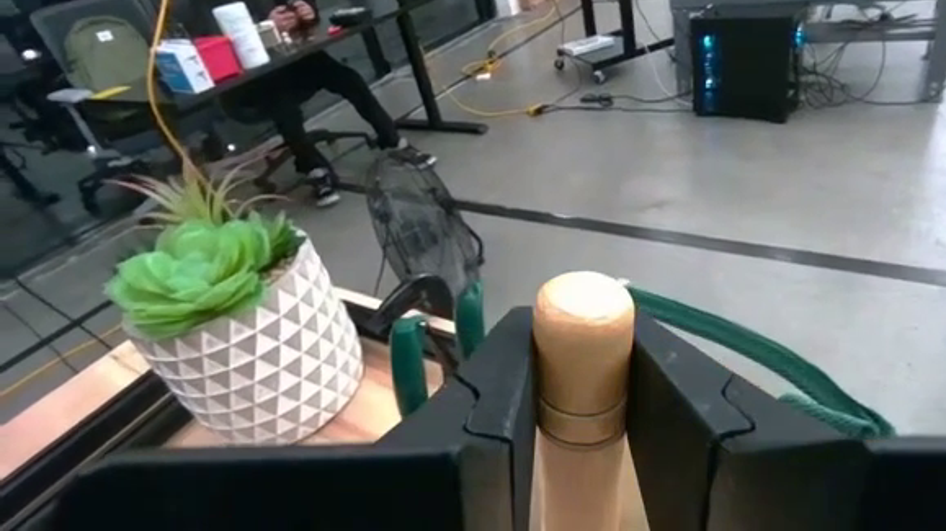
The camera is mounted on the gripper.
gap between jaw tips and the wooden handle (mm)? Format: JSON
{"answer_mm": 27}
